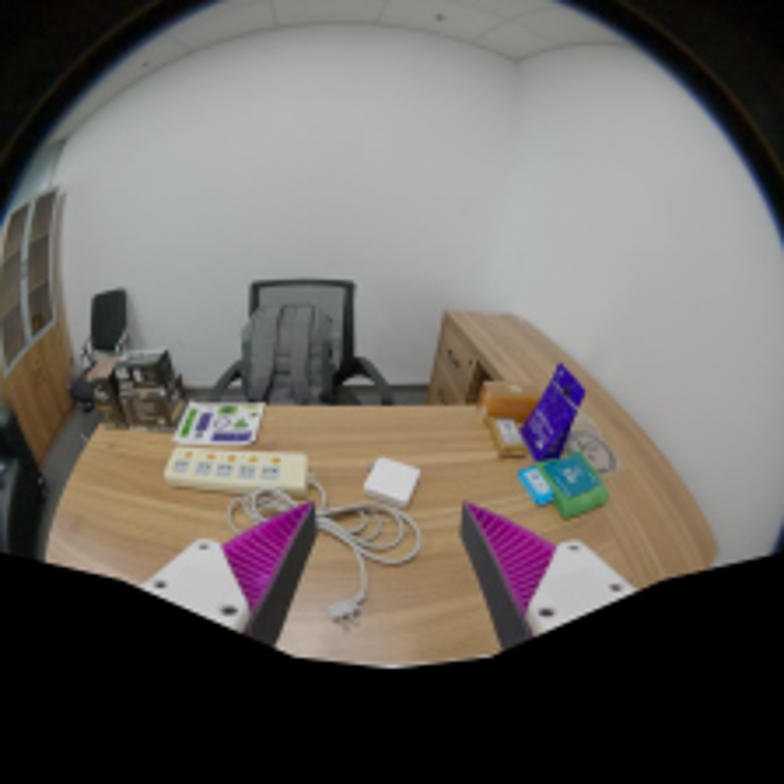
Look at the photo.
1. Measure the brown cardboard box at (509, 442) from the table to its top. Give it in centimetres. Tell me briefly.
It's 3.4 cm tall.
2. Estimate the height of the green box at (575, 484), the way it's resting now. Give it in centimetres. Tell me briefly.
I'd say 3.3 cm.
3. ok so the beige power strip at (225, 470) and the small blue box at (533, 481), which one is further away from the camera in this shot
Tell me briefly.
My answer is the small blue box.
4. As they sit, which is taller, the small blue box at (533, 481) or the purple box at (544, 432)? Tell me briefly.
The purple box is taller.
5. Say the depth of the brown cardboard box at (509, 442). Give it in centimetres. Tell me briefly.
Looks like 59.6 cm.
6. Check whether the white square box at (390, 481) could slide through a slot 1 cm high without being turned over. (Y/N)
N
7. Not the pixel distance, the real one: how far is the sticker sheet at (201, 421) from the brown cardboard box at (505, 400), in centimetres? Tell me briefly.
Somewhere around 68.4 cm.
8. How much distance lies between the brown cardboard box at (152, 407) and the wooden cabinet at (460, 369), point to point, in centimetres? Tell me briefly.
108.2 cm
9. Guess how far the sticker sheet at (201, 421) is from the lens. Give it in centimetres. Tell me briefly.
Roughly 57.2 cm from the viewpoint.
